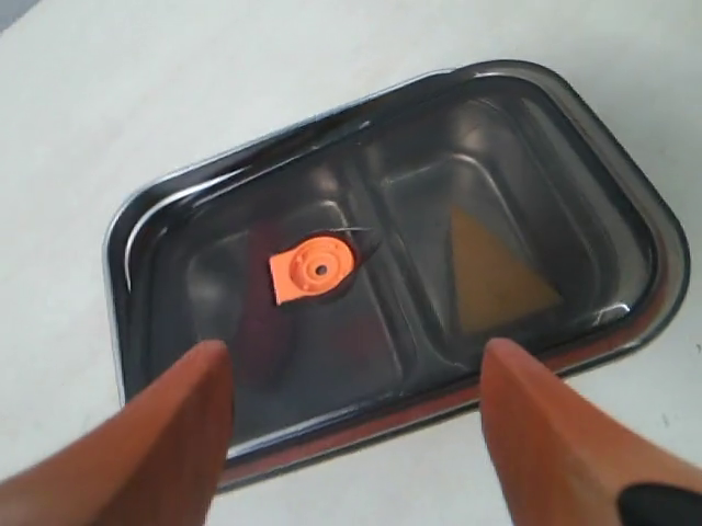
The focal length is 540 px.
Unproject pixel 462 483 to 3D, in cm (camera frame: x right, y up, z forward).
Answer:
(5.3, -11.4, 25.3)

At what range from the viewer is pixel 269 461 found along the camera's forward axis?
22.0 cm

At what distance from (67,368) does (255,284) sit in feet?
0.381

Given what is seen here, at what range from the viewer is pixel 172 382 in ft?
0.313

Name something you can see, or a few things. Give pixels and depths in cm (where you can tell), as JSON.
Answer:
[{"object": "valve", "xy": [313, 269]}, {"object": "sausage", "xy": [265, 330], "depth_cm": 29.6}, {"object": "yellow cheese", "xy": [494, 275], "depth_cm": 28.6}, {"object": "lid", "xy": [395, 186], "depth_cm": 31.8}]

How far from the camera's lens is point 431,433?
263mm

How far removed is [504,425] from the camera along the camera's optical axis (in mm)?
104

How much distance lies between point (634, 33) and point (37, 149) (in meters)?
0.406

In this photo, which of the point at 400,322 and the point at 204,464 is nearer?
the point at 204,464

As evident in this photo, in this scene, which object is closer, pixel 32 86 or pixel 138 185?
pixel 138 185

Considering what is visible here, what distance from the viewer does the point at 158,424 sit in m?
0.083

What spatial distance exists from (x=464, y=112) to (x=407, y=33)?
10.1 centimetres

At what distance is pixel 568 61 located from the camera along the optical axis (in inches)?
13.45

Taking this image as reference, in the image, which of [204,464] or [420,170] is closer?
[204,464]

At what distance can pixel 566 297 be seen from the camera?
0.271 metres

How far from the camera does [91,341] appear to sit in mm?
313

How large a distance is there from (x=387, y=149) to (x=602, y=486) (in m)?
0.265

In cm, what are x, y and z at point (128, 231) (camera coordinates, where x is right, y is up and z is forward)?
(-11.1, 0.3, 27.4)
